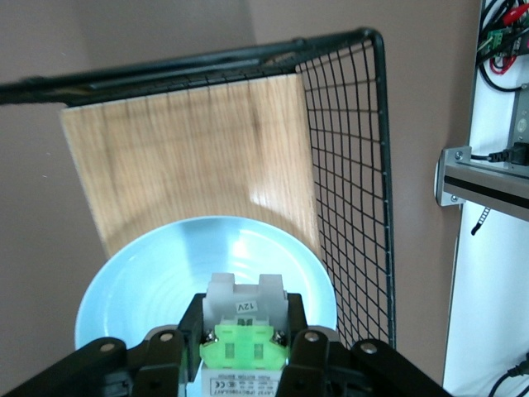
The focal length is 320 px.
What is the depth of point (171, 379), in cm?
8.7
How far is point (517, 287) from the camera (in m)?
0.530
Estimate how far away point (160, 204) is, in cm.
21.4
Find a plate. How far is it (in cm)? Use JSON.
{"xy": [144, 289], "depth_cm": 22.7}
